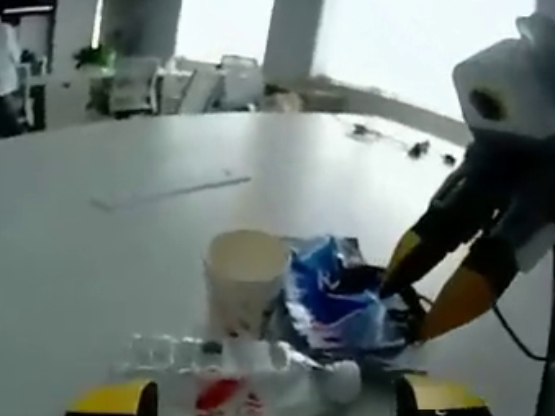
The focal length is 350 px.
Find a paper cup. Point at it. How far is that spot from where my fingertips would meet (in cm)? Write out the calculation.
Where the fingertips would meet: at (259, 369), depth ≈ 12.4 cm
Paper cup: at (246, 259), depth ≈ 29.8 cm
Ahead = object depth − fingertip depth = 29.8 − 12.4 = 17.4 cm
Right of the fingertips ≈ -1.5 cm
Down from the fingertips ≈ -3.0 cm
Straight-line distance = √(ahead² + right² + down²) = √(17.4² + (-1.5)² + (-3.0)²) = 17.7 cm
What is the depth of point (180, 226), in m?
0.452
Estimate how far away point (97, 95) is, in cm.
280.3
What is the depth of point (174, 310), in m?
0.312
